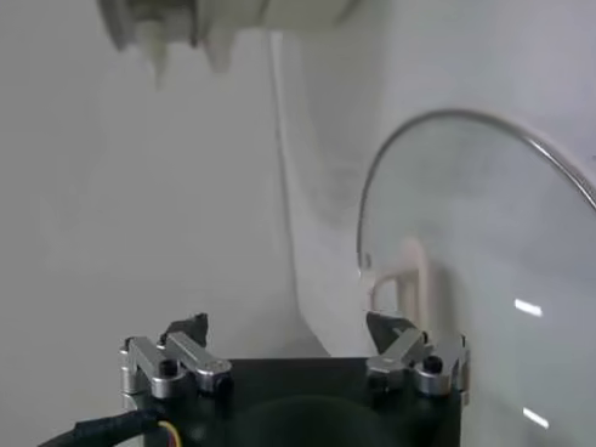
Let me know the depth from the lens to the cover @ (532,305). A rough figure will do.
23 cm
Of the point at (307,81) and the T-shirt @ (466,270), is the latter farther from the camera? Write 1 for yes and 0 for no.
I can't see the T-shirt here.
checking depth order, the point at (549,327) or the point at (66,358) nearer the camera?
the point at (549,327)
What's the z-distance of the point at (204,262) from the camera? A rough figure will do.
69 cm
